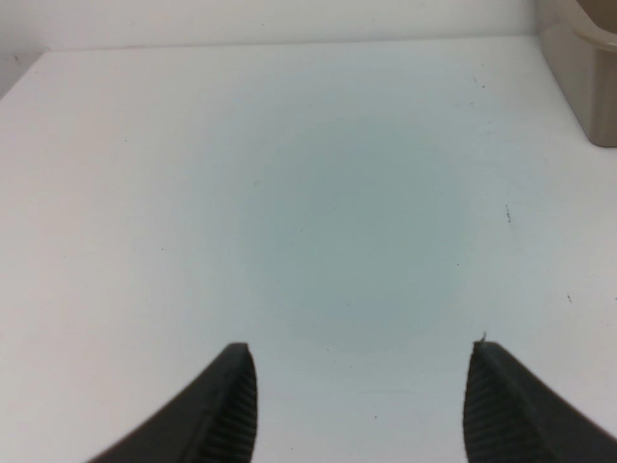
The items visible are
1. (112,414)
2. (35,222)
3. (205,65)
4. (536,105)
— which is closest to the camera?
(112,414)

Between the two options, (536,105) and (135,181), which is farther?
(536,105)

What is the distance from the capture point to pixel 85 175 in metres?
0.42

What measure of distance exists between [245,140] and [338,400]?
0.772ft

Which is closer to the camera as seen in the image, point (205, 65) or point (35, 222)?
point (35, 222)

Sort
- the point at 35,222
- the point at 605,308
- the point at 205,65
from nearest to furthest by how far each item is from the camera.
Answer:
the point at 605,308
the point at 35,222
the point at 205,65

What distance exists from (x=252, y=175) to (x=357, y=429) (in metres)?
0.21

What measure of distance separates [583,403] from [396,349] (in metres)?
0.09

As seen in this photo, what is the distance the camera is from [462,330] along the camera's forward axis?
295 millimetres

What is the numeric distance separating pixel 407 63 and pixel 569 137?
0.17m

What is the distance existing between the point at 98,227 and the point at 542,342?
0.896 feet

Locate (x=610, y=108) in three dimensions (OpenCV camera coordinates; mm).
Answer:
(198, -81, 372)

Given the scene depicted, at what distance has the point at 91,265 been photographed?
0.35m

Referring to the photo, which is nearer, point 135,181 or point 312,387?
point 312,387

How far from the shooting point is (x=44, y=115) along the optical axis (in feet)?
1.61

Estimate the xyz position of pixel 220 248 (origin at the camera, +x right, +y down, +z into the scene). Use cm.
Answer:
(-5.3, 1.0, 35.5)

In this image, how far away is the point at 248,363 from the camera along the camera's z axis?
0.11 meters

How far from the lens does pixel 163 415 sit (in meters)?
0.09

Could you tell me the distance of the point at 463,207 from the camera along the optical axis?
367 millimetres

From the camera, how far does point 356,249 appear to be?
13.60 inches

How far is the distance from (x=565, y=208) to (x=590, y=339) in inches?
4.10

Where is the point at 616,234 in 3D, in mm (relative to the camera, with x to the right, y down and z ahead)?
(185, 2, 338)

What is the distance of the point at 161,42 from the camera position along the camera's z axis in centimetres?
58.2
